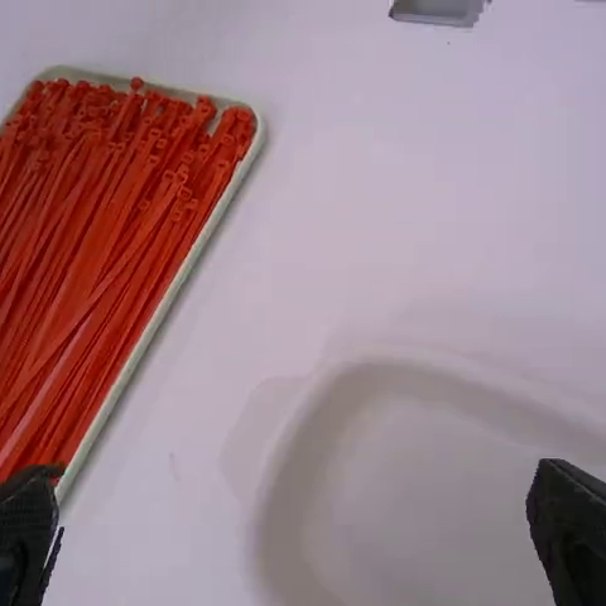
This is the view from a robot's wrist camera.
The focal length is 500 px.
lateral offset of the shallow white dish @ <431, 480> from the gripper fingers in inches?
right by 2.6

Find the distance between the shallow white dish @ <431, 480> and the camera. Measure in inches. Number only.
9.6

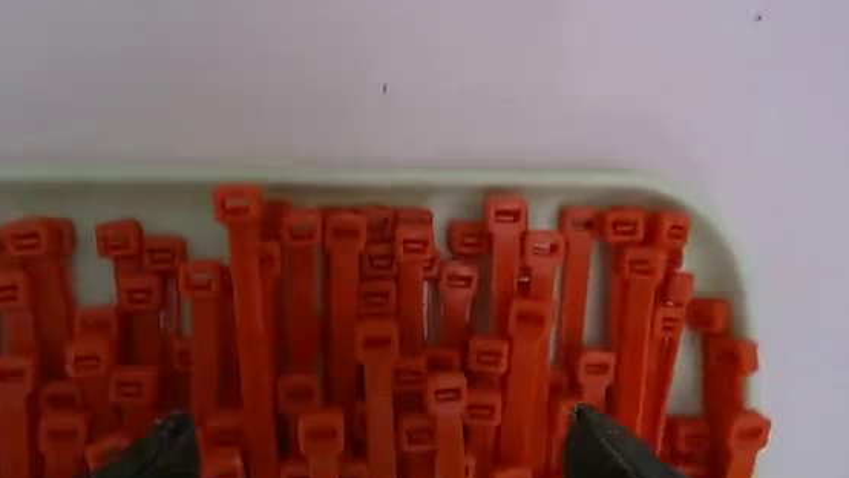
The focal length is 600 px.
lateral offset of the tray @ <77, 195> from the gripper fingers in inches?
left by 2.7

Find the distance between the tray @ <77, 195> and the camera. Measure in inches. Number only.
5.3

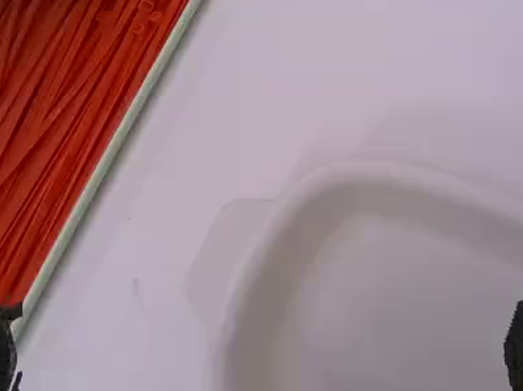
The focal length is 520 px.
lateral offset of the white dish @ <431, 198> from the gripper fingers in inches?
right by 3.0

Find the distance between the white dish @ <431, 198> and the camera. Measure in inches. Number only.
9.1

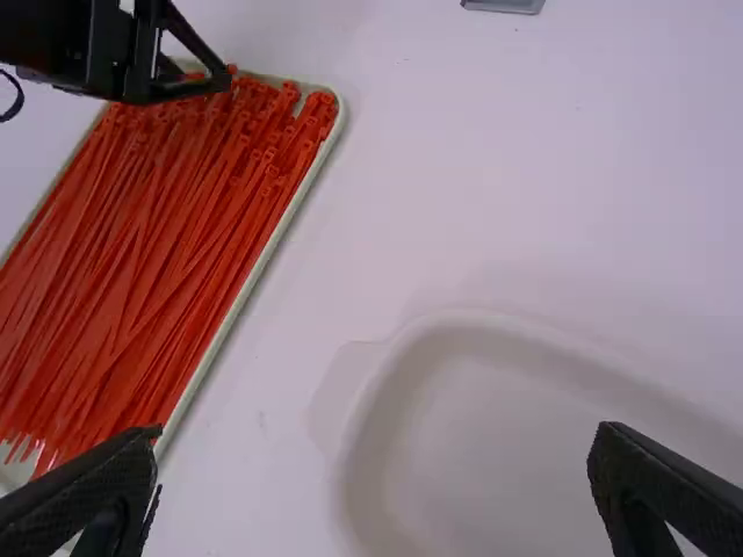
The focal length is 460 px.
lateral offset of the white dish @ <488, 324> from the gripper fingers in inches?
right by 2.3

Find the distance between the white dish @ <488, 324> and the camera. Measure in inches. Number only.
9.1

